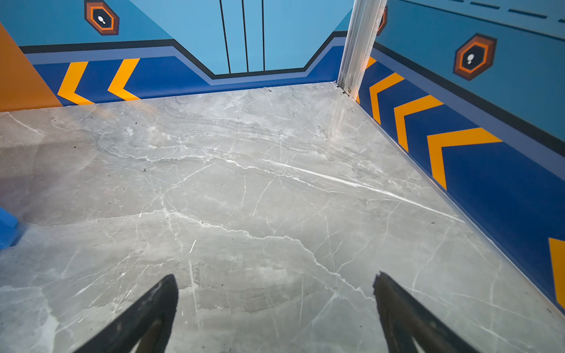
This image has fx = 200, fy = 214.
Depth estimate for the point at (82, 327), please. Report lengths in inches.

Maybe 5.7in.

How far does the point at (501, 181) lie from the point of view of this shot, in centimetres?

Estimated at 23.1cm.

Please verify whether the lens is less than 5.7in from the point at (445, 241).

No.

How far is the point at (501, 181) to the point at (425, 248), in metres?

About 0.141m apart.

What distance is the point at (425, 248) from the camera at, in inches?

I'd say 7.4in.

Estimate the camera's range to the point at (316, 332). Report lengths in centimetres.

Close to 14.5cm.

